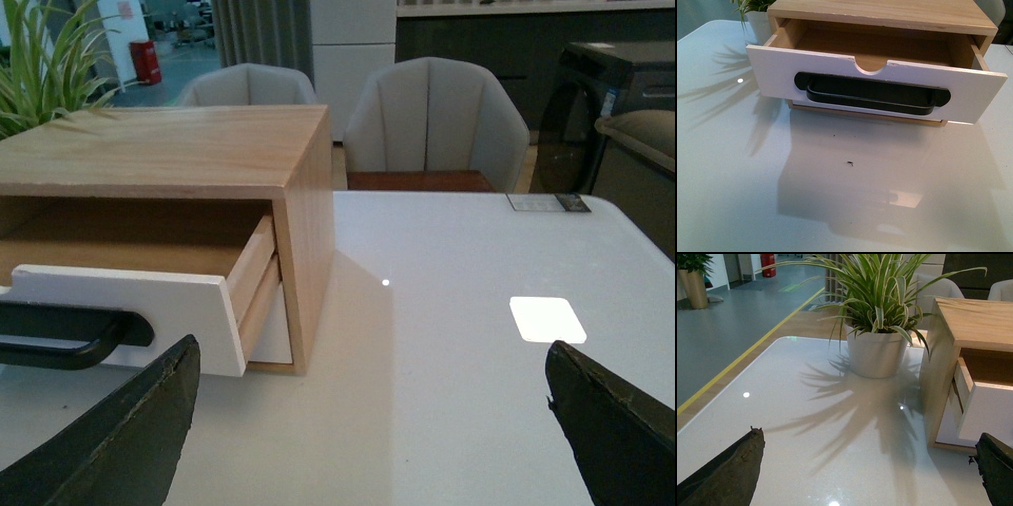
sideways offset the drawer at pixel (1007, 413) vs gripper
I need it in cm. right: 17.5 cm
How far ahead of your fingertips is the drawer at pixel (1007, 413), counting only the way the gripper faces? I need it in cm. approximately 15.7 cm
